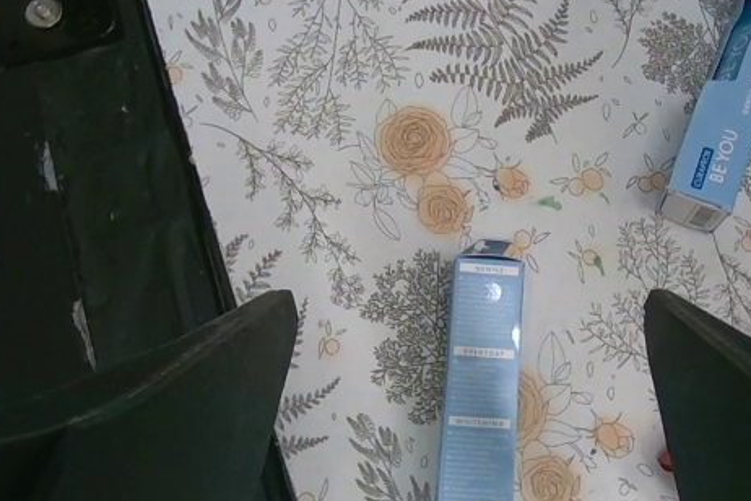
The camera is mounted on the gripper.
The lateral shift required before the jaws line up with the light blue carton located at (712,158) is 117 mm to the right.
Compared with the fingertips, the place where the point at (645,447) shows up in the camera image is lower.
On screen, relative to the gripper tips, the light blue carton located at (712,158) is higher.
